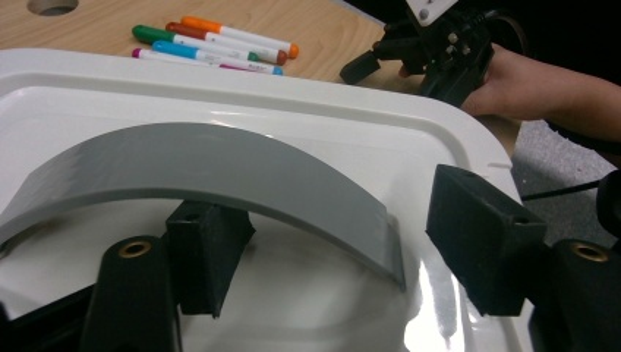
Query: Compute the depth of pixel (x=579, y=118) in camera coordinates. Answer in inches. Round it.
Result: 12 in
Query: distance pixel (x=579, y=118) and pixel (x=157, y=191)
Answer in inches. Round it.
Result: 15 in
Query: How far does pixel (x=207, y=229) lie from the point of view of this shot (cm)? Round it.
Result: 7 cm
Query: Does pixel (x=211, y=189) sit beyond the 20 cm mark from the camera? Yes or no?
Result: no
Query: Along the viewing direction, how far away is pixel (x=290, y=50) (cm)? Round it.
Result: 36 cm
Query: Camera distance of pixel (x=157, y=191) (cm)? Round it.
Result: 7 cm
